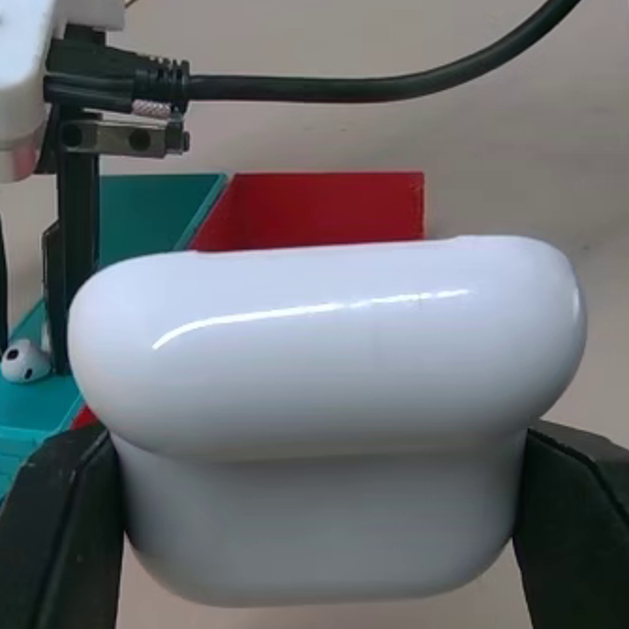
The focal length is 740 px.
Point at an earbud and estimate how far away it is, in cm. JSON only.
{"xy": [23, 363], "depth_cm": 23.8}
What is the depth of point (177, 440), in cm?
7.5
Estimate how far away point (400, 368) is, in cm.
7.0
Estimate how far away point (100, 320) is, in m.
0.074
